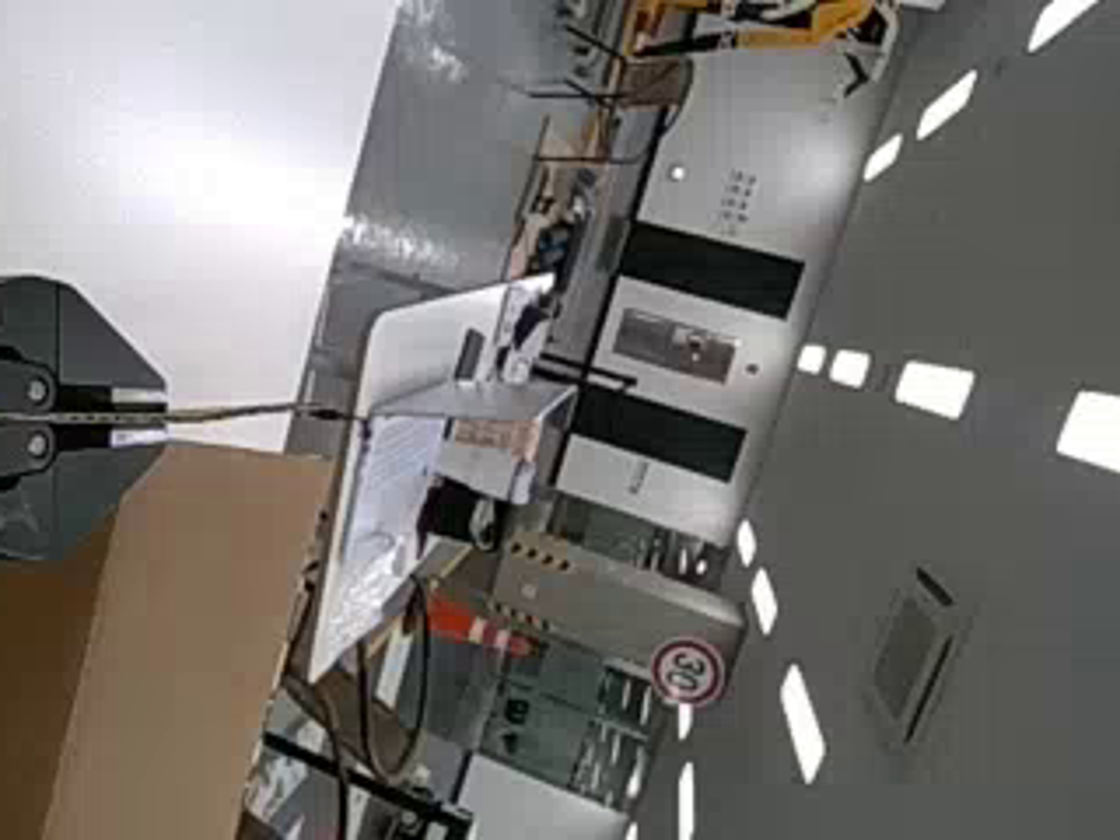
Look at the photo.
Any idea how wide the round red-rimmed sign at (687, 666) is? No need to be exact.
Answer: 43 cm.
